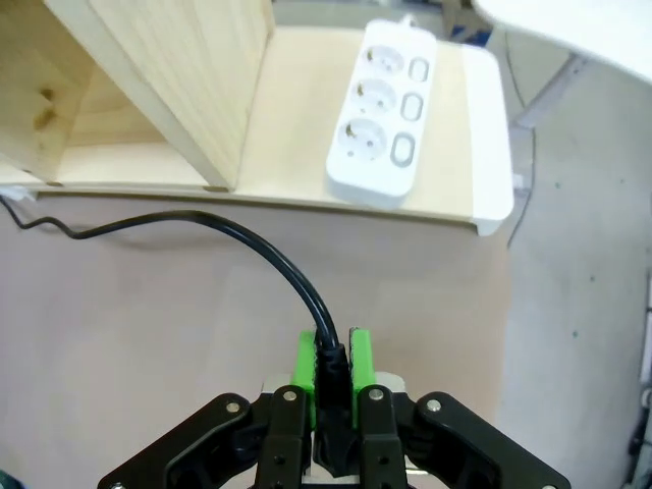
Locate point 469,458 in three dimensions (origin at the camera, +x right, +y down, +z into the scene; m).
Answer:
(0.038, 0.055, 0.083)

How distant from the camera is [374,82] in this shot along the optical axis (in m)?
0.29

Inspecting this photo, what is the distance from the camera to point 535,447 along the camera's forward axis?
3.696ft

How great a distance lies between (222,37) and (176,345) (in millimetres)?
282

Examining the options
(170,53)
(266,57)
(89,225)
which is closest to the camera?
(170,53)

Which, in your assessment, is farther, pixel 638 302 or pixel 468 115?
pixel 638 302

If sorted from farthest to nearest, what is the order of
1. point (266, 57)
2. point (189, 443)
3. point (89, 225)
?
point (89, 225)
point (266, 57)
point (189, 443)

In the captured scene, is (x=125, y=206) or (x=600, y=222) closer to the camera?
(x=125, y=206)

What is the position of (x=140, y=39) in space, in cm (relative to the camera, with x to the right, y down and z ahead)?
(-8.0, -9.1, 12.5)

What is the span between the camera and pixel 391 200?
28.2 centimetres

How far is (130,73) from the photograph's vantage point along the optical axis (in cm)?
13.1

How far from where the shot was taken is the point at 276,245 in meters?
0.36

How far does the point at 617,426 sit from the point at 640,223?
3.024ft

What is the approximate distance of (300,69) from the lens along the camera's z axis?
333mm

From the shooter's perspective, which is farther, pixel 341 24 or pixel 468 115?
pixel 341 24

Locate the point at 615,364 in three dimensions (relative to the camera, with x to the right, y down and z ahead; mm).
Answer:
(1217, 469, 1164)

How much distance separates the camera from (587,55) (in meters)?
0.43

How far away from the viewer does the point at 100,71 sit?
1.055 ft

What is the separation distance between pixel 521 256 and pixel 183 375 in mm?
1266

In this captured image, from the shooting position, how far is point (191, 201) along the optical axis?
366 mm

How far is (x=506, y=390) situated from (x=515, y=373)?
72mm

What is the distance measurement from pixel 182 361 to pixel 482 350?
0.30 metres

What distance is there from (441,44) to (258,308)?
0.34m
